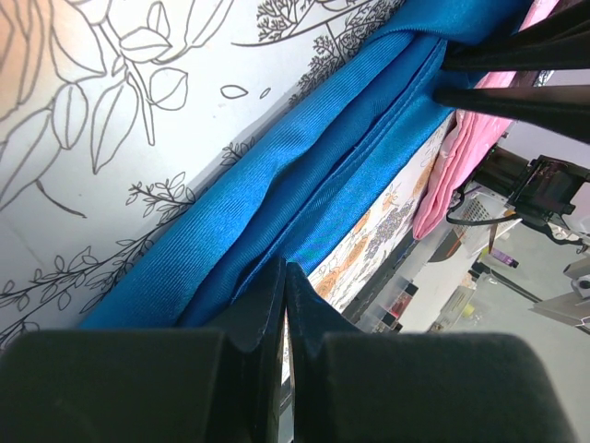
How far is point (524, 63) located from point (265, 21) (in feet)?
0.38

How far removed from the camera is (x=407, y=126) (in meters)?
0.17

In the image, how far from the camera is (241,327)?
8.0cm

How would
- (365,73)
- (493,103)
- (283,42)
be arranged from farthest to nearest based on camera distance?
(493,103) > (365,73) > (283,42)

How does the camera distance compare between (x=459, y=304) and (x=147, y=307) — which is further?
(x=459, y=304)

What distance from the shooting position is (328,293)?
273 mm

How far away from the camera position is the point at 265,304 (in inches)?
3.75

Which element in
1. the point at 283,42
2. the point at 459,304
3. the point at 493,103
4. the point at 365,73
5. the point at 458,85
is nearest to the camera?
the point at 283,42

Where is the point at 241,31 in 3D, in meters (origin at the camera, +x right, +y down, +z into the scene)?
(-0.010, -0.041, 0.077)

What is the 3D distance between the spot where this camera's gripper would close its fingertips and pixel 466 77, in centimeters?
12.9

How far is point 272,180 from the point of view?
114 millimetres

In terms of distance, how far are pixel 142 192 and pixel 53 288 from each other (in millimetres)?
27

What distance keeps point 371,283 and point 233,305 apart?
339mm

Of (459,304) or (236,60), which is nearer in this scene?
(236,60)

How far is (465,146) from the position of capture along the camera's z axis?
0.960ft

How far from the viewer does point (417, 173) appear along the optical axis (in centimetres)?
28.4

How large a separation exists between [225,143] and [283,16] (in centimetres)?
3.3

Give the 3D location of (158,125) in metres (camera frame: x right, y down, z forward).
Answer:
(-0.026, -0.020, 0.073)

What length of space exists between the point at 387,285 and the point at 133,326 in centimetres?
49.7

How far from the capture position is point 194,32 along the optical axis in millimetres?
68

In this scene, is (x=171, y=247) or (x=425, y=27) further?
(x=425, y=27)

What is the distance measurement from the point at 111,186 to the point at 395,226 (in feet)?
0.96

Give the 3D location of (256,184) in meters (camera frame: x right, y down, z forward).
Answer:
(-0.009, -0.011, 0.100)

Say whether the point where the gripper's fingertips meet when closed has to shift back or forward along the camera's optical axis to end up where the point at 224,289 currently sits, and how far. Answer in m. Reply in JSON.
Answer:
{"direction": "back", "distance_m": 0.042}

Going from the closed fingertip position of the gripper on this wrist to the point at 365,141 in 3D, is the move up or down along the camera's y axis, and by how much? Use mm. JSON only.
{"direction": "up", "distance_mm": 49}

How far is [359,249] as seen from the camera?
274 mm

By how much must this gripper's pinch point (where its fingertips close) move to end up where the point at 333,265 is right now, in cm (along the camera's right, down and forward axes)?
(3.1, 0.8, 8.7)
